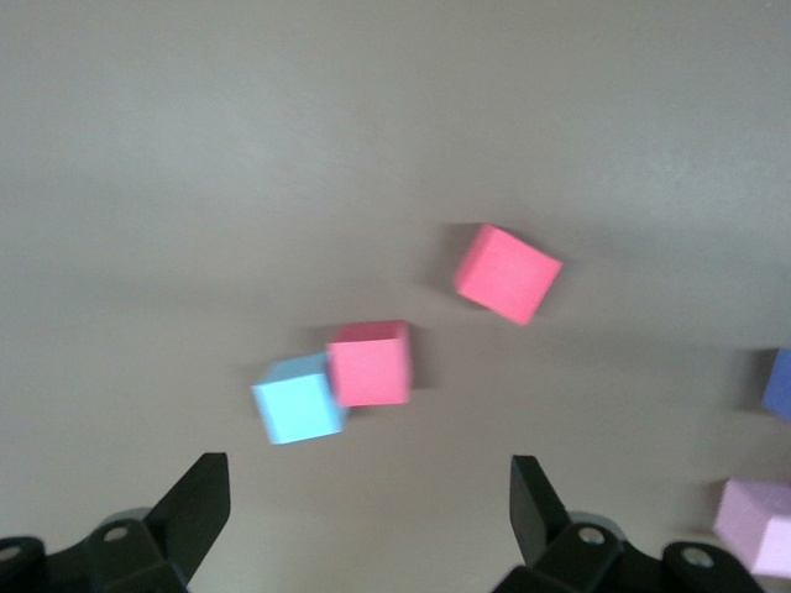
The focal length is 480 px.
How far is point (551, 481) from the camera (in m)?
0.499
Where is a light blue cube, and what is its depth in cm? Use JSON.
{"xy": [292, 394], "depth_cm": 42.7}
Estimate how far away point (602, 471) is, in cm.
49.3
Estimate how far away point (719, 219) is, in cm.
43.0
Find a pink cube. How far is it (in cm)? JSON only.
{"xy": [368, 352], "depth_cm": 41.4}
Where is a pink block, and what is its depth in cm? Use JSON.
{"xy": [503, 274], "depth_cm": 39.1}
